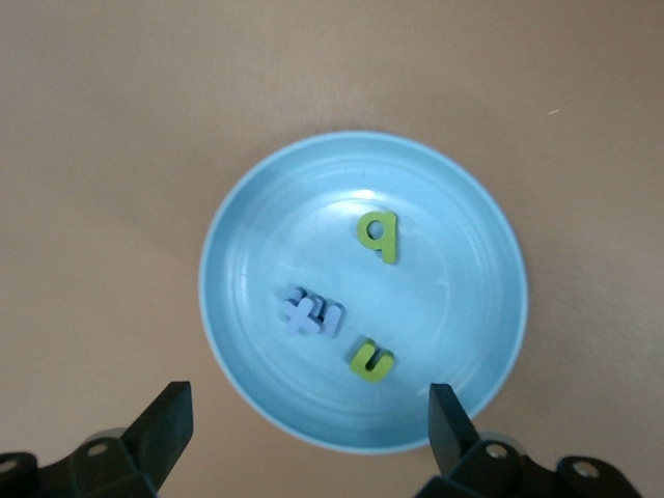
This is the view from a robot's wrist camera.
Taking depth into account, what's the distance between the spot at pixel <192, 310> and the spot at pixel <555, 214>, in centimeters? Somewhere around 25 cm.
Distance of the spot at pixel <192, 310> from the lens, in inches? The spot at pixel <192, 310> sits about 12 in away.
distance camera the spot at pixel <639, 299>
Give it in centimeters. It's 24 cm away.
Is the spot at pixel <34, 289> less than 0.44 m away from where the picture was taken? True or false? true
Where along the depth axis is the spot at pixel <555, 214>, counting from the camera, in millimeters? 238 mm or so.
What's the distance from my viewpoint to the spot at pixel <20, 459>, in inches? It's roughly 4 in from the lens.
